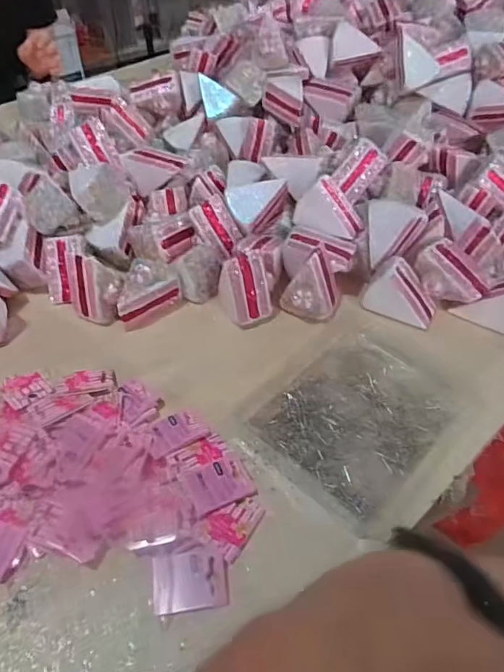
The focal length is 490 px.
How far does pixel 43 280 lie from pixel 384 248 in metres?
0.46

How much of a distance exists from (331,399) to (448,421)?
130 millimetres

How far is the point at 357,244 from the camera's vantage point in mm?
664

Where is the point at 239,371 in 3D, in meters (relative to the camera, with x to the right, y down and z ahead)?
(-0.016, 0.043, 0.604)

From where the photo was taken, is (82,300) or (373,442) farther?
(82,300)

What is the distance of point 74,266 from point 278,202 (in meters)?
0.29

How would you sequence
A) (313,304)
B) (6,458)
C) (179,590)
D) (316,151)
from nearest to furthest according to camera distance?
(179,590) < (6,458) < (313,304) < (316,151)

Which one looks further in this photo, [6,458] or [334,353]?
[334,353]

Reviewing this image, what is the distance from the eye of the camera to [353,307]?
65.4 centimetres

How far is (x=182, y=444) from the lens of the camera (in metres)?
0.51

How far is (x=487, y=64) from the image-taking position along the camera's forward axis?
2.833ft

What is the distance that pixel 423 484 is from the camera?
50.2 centimetres

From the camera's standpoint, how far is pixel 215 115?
89.0 centimetres

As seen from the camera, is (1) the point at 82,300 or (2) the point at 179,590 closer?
(2) the point at 179,590

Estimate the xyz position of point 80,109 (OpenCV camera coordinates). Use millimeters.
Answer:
(-318, -420, 909)

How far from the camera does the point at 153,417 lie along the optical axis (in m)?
0.54

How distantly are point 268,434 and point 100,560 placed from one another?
0.661ft

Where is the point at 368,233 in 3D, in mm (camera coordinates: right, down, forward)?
(158, -139, 662)

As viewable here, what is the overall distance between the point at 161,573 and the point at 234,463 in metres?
0.12

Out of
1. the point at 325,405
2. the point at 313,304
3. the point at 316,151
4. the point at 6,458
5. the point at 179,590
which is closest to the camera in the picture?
the point at 179,590

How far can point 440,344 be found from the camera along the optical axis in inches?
23.99

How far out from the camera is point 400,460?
0.52m

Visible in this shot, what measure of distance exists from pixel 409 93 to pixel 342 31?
163 millimetres
